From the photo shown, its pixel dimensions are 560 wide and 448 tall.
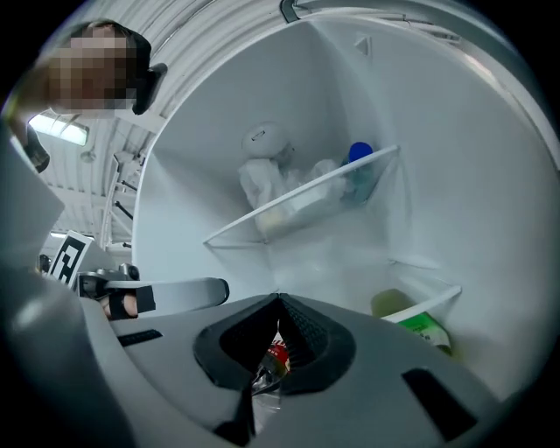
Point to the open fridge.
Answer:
[455, 158]

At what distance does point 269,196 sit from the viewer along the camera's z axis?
0.340 meters

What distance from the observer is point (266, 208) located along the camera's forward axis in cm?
21.4

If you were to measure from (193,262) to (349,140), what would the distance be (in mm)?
463

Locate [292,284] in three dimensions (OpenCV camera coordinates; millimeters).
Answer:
(47, 219, 453)

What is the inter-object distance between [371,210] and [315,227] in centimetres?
19.1

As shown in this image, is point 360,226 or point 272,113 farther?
point 360,226

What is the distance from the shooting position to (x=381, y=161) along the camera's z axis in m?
0.184

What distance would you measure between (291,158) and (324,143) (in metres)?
0.113

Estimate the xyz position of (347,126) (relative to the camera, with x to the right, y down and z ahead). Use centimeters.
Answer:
(15.6, -22.6, 24.3)

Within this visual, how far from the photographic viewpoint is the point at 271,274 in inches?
18.84

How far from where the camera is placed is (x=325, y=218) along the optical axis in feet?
1.441

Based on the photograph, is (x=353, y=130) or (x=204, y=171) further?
(x=204, y=171)

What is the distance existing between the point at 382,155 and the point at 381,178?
0.307ft

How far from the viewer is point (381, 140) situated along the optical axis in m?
0.165

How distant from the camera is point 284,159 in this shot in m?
0.387

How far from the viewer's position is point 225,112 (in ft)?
0.707

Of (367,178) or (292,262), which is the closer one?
(367,178)
